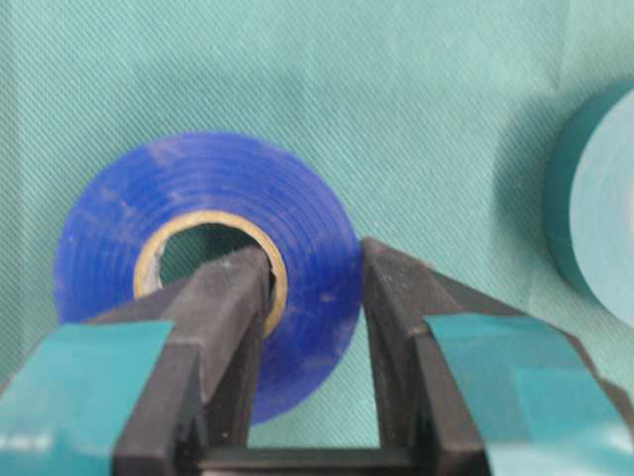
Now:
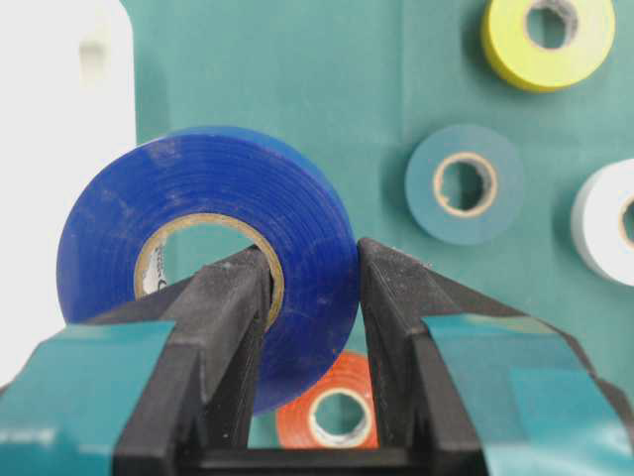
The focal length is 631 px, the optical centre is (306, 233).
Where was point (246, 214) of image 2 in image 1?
moved
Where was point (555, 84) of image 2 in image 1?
out of view
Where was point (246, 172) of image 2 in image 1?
moved
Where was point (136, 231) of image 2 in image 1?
moved
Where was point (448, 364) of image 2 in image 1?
on the gripper
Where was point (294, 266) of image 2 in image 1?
moved
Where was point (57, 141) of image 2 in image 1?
out of view
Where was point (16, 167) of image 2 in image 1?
out of view
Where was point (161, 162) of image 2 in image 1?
moved
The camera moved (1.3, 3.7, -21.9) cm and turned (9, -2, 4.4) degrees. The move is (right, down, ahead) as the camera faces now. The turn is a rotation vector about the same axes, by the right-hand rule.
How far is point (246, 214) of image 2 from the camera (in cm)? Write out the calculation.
Same point in image 1: it moved, so can't triangulate
Depth ≈ 14.9 cm
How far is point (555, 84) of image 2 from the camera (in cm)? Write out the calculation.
Same point in image 1: out of view, so can't triangulate
Depth ≈ 37.1 cm
